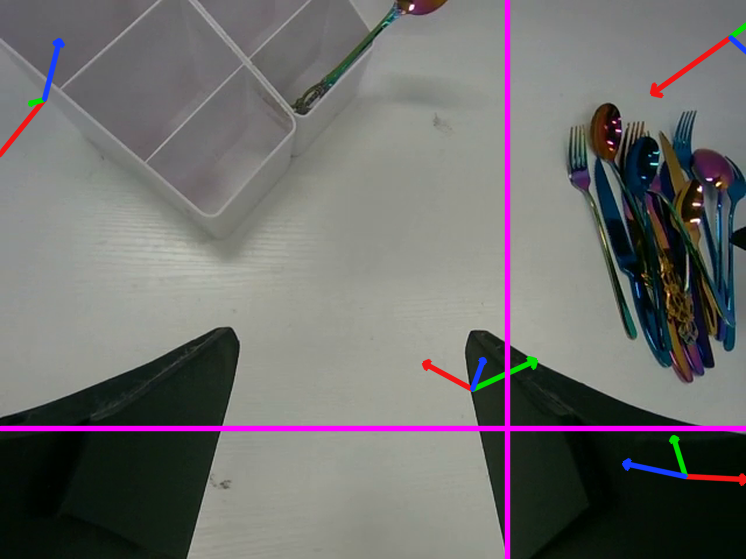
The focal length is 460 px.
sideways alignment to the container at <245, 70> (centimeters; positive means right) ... -7.6
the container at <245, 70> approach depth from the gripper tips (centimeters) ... 21.5
